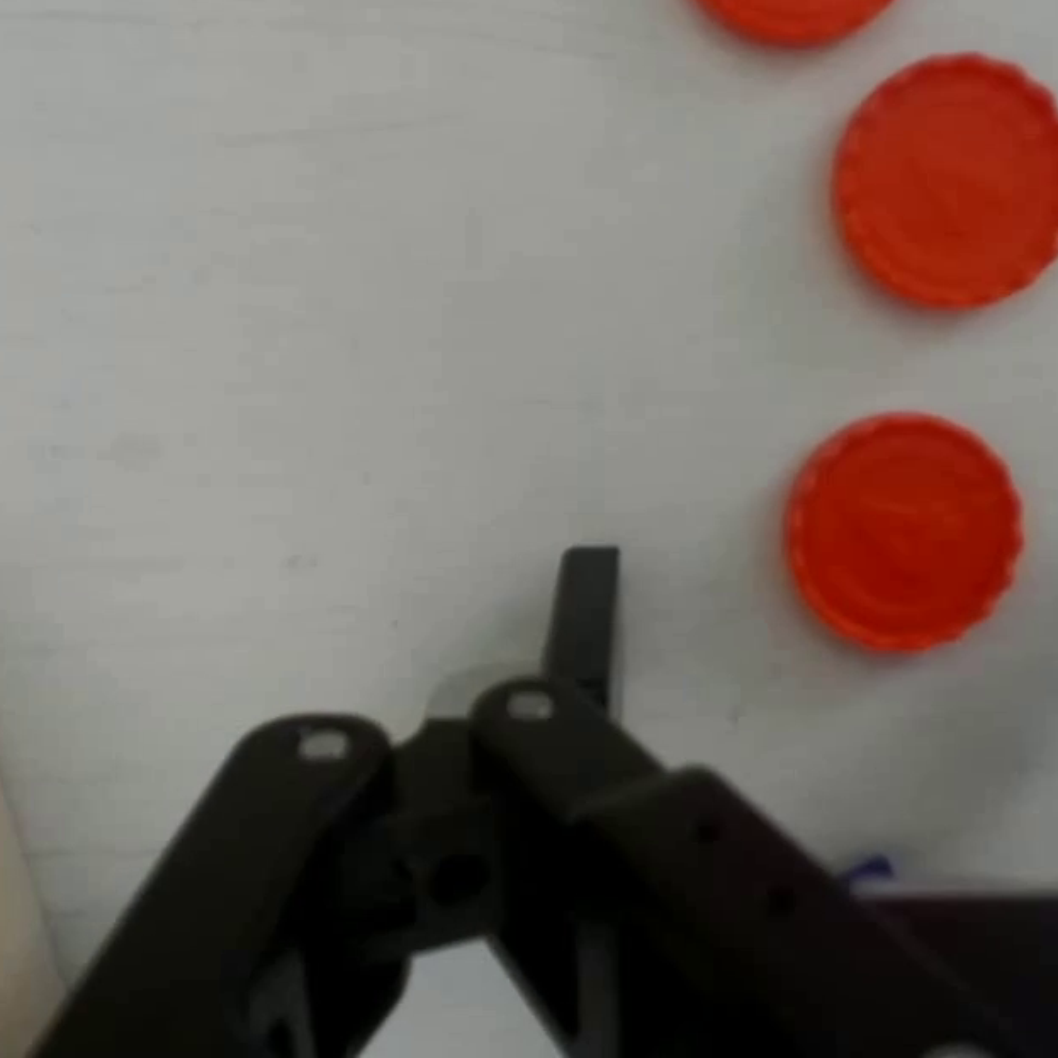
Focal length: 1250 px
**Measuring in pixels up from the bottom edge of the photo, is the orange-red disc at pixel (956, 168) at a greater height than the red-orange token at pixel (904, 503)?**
yes

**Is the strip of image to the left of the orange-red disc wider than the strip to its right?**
yes

